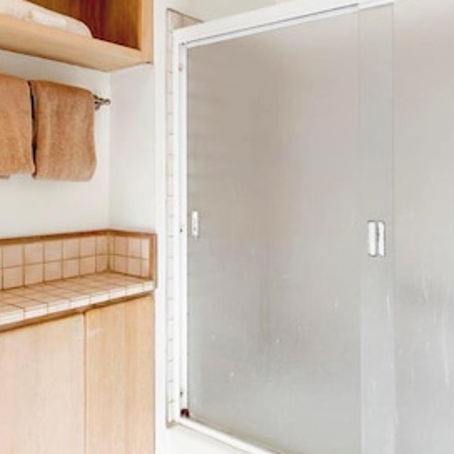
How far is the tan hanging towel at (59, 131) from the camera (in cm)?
173.2
